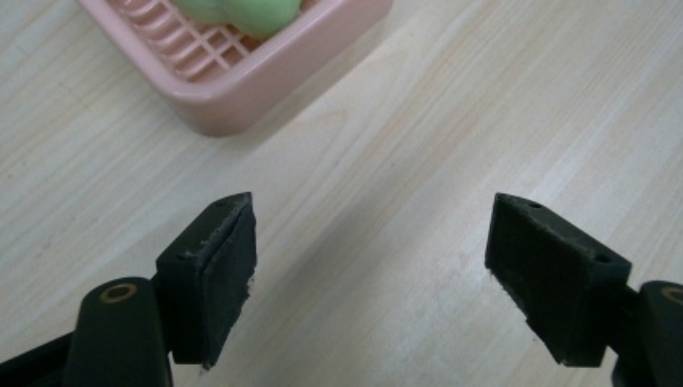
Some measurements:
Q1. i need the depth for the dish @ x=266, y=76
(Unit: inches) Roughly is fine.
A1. Roughly 5 in from the viewpoint.

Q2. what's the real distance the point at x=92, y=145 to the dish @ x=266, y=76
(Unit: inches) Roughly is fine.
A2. About 3 in.

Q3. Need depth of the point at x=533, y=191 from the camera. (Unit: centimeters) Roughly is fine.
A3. Its depth is about 16 cm.

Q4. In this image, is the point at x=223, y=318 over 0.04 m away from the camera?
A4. Yes.

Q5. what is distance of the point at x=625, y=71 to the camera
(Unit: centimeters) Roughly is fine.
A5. I'd say 18 cm.

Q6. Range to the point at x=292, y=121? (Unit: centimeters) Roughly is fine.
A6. The point at x=292, y=121 sits about 16 cm away.

